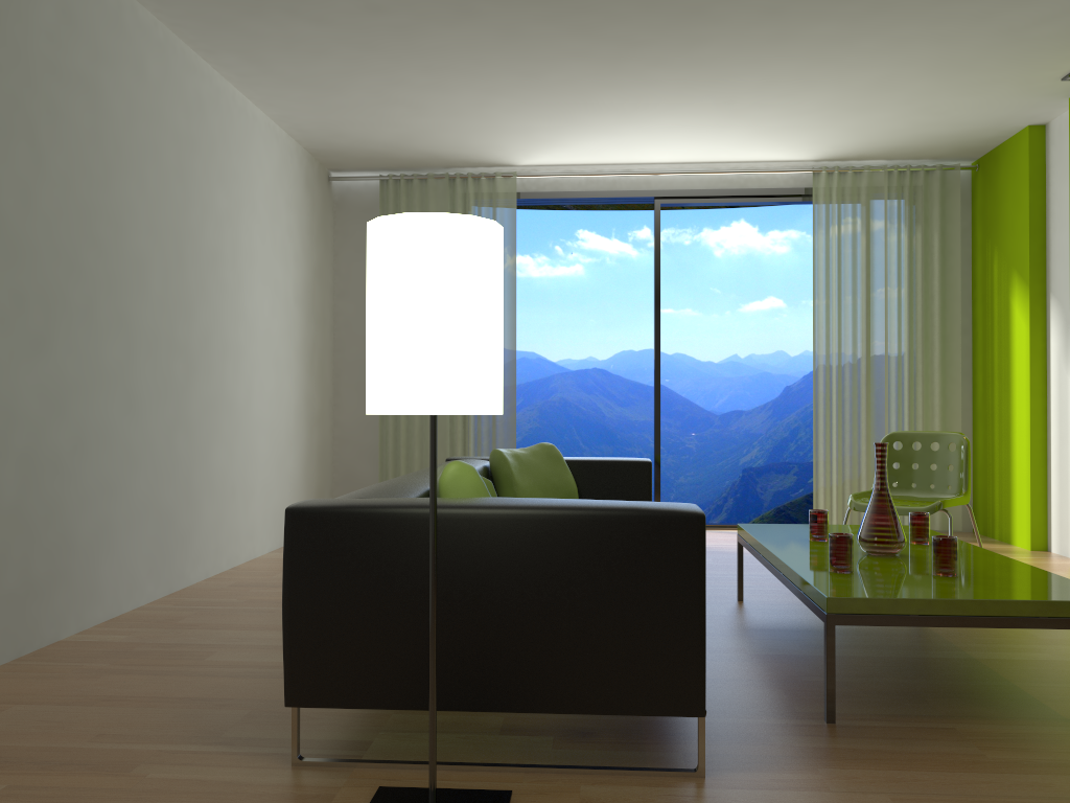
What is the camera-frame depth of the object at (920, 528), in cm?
358.9
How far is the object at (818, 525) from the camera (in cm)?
367.1
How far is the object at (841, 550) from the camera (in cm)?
295.2
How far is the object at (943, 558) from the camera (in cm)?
289.3
